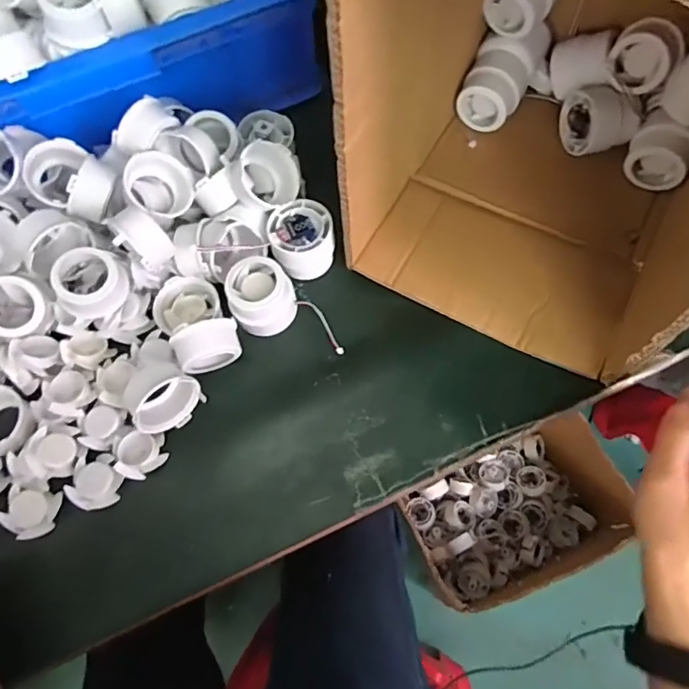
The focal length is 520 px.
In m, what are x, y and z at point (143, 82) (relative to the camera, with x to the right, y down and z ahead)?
(-0.168, -0.219, 0.430)

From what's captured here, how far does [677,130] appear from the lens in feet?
1.426

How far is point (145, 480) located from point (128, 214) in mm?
205

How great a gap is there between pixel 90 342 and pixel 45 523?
14.3cm

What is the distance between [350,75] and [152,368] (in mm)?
246

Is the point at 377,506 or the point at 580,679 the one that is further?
the point at 580,679

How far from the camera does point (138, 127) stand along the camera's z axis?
41.4 centimetres

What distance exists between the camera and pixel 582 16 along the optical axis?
1.514 feet

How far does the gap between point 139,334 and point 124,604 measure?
20.7 centimetres

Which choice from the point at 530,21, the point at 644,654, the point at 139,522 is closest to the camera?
the point at 644,654

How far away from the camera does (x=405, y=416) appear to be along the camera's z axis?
45.2 centimetres

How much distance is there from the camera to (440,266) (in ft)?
1.481

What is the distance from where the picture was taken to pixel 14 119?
411 millimetres

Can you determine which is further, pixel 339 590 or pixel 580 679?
pixel 580 679

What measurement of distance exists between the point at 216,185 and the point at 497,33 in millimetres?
291

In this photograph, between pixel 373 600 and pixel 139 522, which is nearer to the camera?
pixel 139 522

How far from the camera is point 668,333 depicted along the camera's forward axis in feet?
1.027

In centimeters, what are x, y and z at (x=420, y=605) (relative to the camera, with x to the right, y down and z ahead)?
(15.1, 52.3, 103.2)

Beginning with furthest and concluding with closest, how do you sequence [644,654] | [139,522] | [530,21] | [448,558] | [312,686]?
[448,558] > [312,686] > [530,21] > [139,522] > [644,654]

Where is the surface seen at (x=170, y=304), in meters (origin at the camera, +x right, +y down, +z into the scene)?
(-0.148, -0.034, 0.440)

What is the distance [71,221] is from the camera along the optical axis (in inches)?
16.70

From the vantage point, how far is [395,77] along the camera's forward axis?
34.2cm

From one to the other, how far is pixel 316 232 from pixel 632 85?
30.1 centimetres
